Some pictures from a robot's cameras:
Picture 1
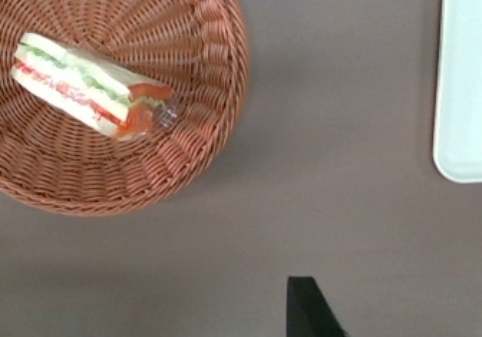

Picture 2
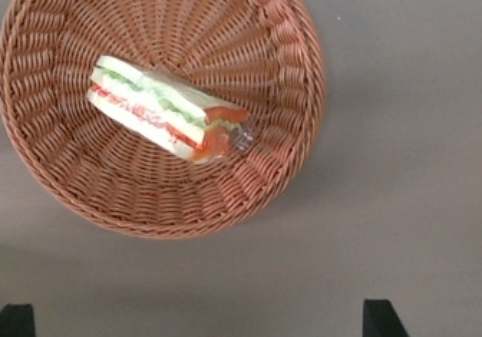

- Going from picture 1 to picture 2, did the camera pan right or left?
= left
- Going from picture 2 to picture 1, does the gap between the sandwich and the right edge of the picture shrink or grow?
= grow
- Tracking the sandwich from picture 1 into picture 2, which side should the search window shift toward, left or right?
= right
